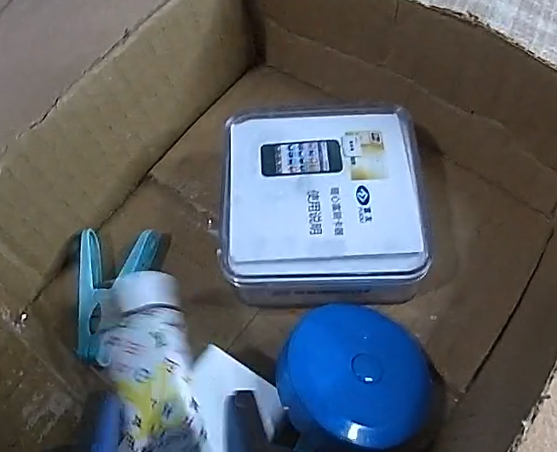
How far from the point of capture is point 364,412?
143 mm

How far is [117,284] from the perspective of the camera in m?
0.165

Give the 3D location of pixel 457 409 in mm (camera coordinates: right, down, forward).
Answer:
(62, 59, 162)

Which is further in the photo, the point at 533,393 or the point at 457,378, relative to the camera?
the point at 457,378

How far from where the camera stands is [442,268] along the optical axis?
0.612 ft

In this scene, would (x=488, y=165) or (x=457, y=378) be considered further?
(x=488, y=165)

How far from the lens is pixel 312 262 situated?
0.544ft

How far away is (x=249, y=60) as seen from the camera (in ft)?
0.789

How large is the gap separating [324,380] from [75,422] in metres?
0.094

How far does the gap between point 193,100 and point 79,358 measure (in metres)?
0.119

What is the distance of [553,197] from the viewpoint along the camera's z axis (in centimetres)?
18.6

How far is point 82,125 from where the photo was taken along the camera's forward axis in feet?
0.595

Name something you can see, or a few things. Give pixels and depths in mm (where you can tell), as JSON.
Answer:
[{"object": "clear plastic case", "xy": [324, 205]}, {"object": "patterned lighter", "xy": [162, 405], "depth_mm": 142}]

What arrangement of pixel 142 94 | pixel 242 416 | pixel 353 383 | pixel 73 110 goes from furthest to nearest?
1. pixel 142 94
2. pixel 73 110
3. pixel 353 383
4. pixel 242 416

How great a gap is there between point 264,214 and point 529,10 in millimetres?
216

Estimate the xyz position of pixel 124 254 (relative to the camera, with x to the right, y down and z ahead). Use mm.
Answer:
(-61, 11, 205)

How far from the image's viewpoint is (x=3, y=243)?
6.86 inches

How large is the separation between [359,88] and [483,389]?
130 mm
